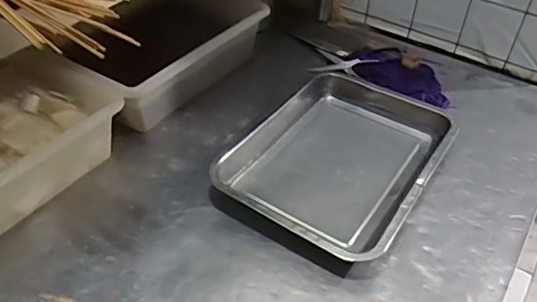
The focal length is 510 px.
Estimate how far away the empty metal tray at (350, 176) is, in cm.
76.1
